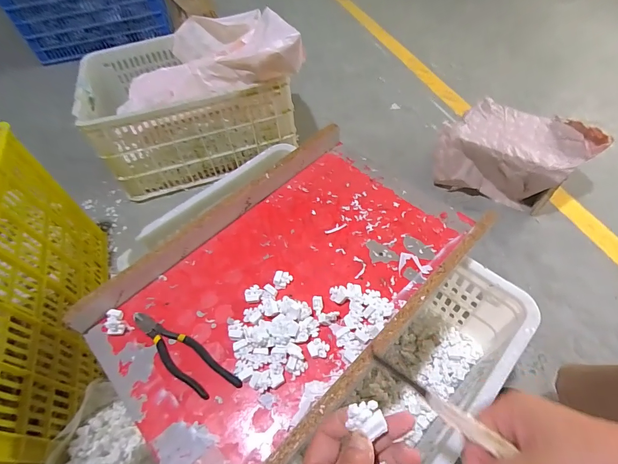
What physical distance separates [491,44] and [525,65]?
182 mm

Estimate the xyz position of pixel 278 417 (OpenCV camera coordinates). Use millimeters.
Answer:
(-40, 242, 452)

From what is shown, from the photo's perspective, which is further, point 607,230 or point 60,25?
point 60,25

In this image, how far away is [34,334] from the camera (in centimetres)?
58.5

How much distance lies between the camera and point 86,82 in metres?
1.009

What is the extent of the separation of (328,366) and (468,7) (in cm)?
213.6

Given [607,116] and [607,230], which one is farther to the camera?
[607,116]

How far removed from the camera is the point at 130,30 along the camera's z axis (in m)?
1.710

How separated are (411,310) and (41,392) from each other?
2.147ft

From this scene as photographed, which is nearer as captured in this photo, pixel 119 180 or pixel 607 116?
pixel 119 180

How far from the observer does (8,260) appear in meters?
0.613

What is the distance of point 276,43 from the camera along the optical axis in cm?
85.5

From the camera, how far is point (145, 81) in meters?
1.067

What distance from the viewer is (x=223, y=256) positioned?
1.981 feet

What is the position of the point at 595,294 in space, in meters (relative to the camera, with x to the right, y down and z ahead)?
(0.703, 0.152, 0.847)

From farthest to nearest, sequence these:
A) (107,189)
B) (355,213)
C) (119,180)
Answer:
1. (107,189)
2. (119,180)
3. (355,213)

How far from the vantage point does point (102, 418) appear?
62.7 centimetres

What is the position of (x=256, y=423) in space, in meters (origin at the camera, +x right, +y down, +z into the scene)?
(-0.068, 0.249, 0.449)

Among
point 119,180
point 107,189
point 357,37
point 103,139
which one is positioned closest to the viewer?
point 103,139

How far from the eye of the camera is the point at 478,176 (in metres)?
1.021

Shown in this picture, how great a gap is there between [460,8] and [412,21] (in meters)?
0.313

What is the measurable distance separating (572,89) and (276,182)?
1415mm

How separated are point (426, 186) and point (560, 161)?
1.106ft
